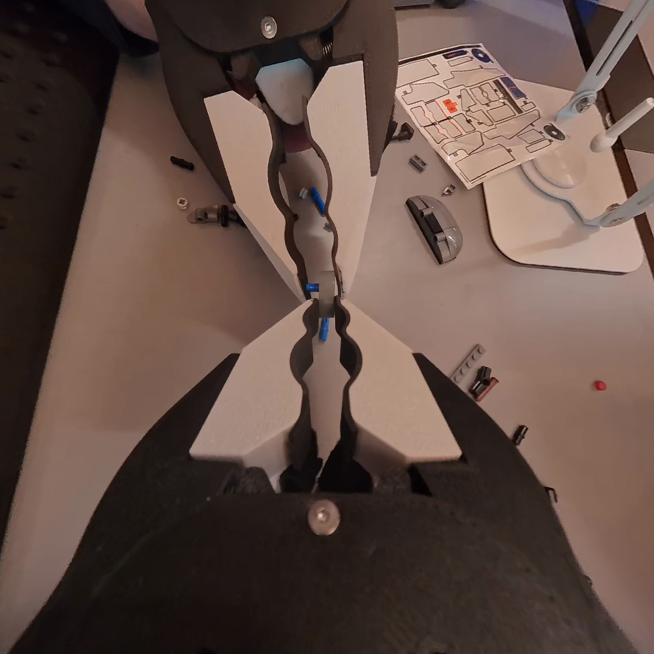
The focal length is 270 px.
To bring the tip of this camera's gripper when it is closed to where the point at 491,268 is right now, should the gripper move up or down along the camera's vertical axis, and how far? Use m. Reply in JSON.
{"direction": "up", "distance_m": 0.037}

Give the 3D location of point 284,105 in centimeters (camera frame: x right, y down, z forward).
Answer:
(-2.1, -11.0, 13.6)

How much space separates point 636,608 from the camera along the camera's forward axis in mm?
190

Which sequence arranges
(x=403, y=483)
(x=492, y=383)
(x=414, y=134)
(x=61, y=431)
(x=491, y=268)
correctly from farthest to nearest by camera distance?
(x=414, y=134) > (x=491, y=268) > (x=492, y=383) > (x=61, y=431) > (x=403, y=483)

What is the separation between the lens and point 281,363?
0.09 meters

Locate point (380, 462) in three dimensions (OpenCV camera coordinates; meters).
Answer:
(0.013, 0.034, 0.069)

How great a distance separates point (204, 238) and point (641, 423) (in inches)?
15.08

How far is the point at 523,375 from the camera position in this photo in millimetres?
221

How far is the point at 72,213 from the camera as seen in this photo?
0.18 metres

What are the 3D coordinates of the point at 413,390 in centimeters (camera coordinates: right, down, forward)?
(2.5, 1.9, 8.1)

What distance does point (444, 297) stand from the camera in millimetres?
227

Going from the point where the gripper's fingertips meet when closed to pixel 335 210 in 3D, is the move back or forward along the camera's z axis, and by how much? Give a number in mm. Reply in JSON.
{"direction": "back", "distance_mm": 20}

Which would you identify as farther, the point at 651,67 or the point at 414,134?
the point at 651,67

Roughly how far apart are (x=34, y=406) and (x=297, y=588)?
0.666 feet

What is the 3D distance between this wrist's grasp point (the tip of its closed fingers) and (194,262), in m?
0.11

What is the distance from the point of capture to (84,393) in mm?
166

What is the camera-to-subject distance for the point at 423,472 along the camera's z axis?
61 mm

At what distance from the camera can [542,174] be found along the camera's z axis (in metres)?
0.27

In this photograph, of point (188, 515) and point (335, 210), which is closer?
point (188, 515)

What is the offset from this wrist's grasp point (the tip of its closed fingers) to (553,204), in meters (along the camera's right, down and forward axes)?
(0.221, -0.105, 0.117)

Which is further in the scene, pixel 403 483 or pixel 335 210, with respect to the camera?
pixel 335 210

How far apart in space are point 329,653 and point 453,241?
249 millimetres

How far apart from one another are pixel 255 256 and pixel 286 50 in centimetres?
11.9

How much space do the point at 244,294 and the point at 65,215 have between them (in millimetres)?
125

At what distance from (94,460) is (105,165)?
0.20 meters

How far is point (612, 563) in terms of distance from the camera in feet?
0.64

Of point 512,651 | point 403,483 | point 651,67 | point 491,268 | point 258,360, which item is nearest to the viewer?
point 512,651
